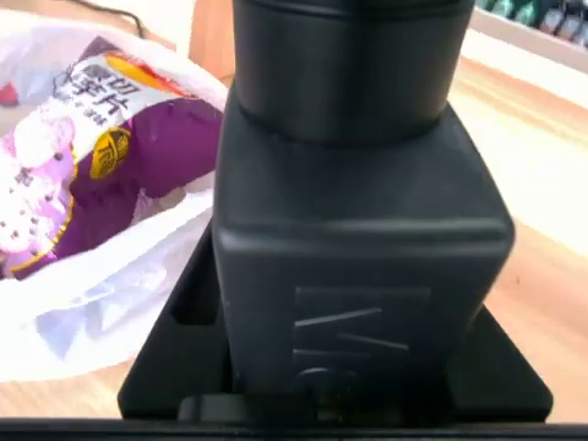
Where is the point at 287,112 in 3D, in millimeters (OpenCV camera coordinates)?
(-1, -16, 60)

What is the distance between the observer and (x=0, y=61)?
276 millimetres

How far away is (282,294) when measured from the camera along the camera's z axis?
0.057m

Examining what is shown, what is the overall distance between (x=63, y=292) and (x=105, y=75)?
13.7 centimetres

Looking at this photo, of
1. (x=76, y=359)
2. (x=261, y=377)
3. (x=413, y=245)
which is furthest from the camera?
(x=76, y=359)

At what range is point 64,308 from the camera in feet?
0.621

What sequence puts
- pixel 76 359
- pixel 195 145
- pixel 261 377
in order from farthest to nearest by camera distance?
pixel 195 145, pixel 76 359, pixel 261 377

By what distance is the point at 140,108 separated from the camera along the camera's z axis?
0.233m

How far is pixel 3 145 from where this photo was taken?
19.9 cm

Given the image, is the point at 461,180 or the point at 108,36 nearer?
the point at 461,180

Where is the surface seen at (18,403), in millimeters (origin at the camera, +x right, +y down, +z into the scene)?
(-144, 96, 206)

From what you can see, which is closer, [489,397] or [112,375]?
[489,397]

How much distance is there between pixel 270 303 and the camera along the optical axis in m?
0.058

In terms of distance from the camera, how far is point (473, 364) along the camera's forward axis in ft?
0.246

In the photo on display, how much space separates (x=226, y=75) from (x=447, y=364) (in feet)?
1.800

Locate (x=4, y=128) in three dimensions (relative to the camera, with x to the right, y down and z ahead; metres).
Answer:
(-0.216, -0.069, 0.292)

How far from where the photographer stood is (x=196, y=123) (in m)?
0.276

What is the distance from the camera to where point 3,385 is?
210 mm

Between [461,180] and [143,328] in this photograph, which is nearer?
[461,180]

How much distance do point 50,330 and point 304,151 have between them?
0.187 m

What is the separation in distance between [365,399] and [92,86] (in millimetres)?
231

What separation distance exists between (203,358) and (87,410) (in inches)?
7.35
